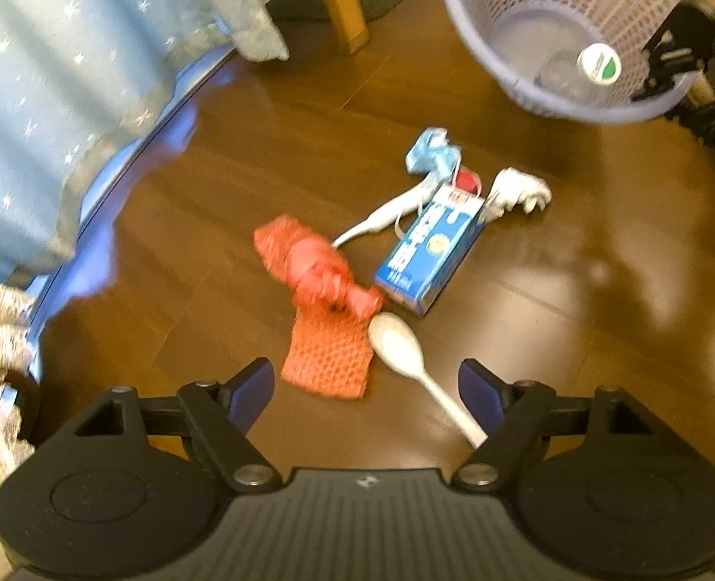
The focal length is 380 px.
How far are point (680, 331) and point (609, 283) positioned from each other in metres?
0.10

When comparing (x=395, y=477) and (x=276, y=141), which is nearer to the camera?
(x=395, y=477)

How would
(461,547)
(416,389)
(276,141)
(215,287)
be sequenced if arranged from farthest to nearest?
(276,141), (215,287), (416,389), (461,547)

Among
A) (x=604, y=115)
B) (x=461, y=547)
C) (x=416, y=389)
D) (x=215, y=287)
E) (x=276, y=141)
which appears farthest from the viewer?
(x=276, y=141)

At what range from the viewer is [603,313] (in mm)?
316

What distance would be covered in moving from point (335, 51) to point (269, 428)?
60.5 cm

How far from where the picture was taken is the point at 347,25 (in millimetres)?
519

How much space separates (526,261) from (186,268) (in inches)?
16.50

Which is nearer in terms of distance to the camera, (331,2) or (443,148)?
(443,148)

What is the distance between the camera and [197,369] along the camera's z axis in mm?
420

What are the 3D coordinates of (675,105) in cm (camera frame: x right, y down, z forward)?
(26.2, -15.0, 20.7)

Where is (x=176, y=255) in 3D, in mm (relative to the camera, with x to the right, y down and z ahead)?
(-255, -47, 499)

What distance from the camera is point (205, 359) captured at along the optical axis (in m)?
0.42

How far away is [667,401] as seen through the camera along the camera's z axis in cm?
26.4

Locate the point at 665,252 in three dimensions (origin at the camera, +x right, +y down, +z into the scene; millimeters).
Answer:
(329, -37, 313)

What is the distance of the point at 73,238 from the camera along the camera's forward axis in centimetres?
51.6

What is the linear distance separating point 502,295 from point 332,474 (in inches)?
12.79

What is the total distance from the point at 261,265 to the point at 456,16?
13.31 inches

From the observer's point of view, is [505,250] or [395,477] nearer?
[395,477]

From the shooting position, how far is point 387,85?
513mm

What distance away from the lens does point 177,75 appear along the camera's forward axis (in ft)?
2.12

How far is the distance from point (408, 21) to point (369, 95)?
0.23 meters

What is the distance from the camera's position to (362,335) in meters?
0.36
